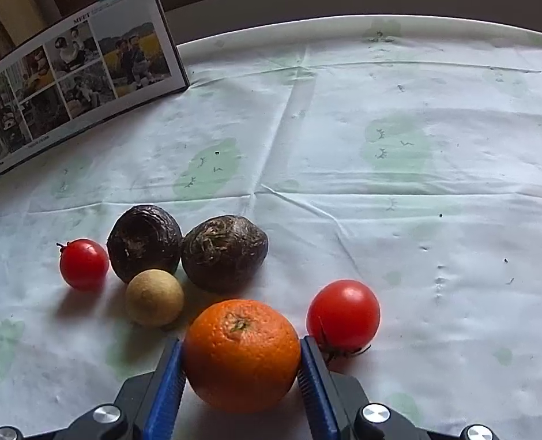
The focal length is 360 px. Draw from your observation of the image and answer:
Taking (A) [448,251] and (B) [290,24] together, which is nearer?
(A) [448,251]

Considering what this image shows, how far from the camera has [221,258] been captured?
14.8 cm

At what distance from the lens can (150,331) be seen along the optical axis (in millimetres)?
151

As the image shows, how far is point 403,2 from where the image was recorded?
550 millimetres

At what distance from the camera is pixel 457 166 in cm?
18.5

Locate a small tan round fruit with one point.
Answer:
(154, 297)

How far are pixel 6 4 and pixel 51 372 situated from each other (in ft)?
2.896

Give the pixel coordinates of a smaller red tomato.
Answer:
(83, 263)

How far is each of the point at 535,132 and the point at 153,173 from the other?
0.280 m

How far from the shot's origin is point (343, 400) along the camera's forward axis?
0.084m

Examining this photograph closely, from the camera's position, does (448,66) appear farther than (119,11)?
No

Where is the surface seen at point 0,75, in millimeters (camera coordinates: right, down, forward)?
(-334, -196, 327)

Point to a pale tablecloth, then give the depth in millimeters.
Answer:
(447, 176), 181 millimeters

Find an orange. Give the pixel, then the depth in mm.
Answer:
(242, 354), 98 mm

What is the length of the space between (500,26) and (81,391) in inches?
20.56

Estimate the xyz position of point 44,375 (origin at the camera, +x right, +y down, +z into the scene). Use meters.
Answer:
(-0.117, 0.079, 0.143)

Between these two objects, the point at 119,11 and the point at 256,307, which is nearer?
the point at 256,307

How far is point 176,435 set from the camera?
0.372ft

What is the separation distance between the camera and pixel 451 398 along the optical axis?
10.1 centimetres

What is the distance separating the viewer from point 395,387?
0.361ft

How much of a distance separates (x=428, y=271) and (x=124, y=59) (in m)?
0.369
